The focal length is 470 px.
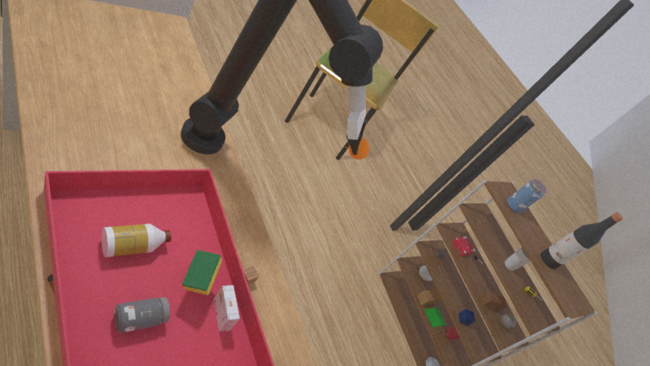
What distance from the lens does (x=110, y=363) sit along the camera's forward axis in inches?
37.71

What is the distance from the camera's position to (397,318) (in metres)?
2.280

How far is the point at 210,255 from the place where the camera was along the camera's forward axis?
110.1 cm

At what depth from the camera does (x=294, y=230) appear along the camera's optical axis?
231.9 cm

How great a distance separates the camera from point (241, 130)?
257.8 cm

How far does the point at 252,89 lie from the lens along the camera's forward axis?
2.847 metres

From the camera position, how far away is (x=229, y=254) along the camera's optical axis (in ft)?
3.967

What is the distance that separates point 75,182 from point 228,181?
16.50 inches

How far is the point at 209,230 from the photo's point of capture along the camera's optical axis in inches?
49.89

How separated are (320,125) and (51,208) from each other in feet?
6.740

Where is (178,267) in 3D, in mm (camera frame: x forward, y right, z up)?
(1158, -366, -211)

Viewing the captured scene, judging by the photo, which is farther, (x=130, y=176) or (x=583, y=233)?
(x=583, y=233)

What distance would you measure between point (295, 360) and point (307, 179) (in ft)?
4.920

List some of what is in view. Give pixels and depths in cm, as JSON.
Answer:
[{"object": "bottle", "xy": [132, 240], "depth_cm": 107.6}, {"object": "cube", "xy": [250, 274], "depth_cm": 120.5}, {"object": "sponge", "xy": [202, 272], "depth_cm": 107.5}, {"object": "jar", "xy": [141, 314], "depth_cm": 98.9}]

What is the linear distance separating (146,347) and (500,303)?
1406 millimetres

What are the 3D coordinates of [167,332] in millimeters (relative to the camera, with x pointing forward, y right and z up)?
(1050, -356, -338)

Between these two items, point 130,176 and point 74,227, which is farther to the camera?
point 130,176

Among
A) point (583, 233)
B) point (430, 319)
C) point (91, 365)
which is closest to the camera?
point (91, 365)
